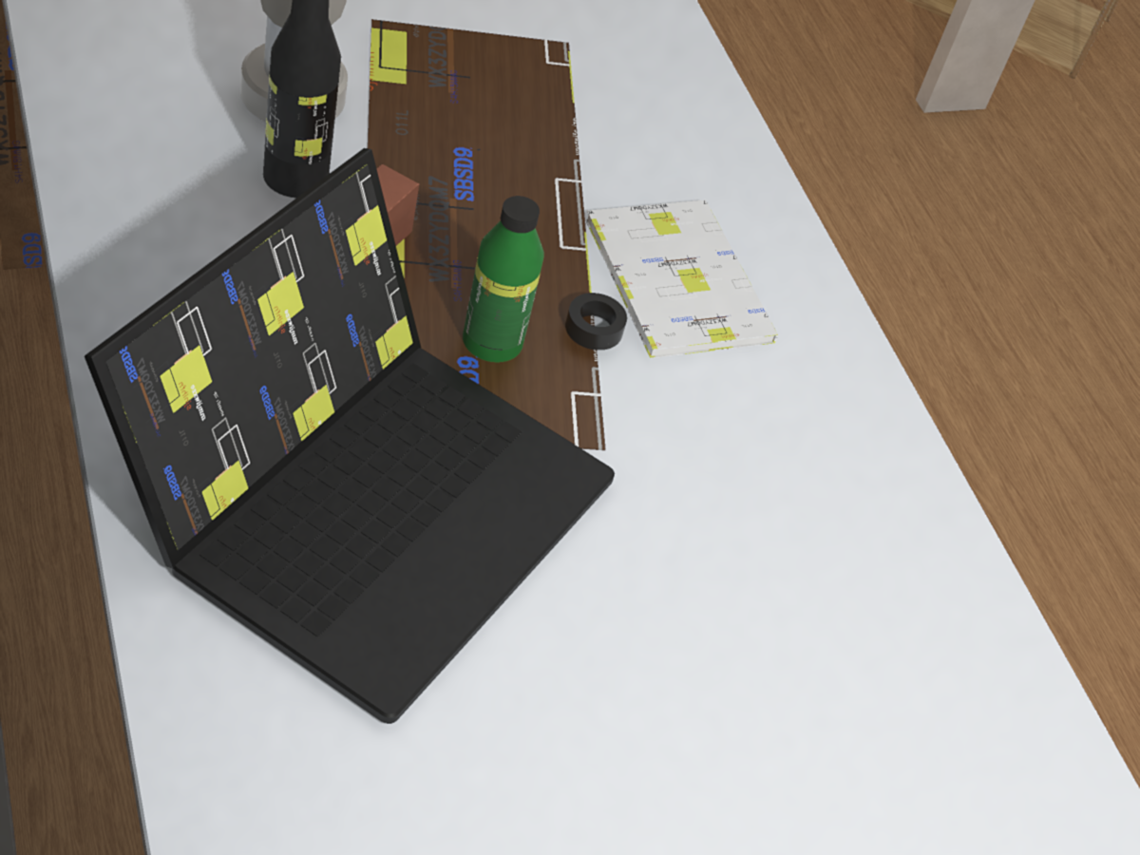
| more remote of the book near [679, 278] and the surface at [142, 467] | book near [679, 278] |
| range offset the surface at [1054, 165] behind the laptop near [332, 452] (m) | 1.59 |
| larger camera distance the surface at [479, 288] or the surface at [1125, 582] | surface at [1125, 582] |
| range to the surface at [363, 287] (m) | 1.36 |
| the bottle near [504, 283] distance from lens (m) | 1.39 |
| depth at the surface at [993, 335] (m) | 2.62 |
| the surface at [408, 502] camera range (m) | 1.33 |
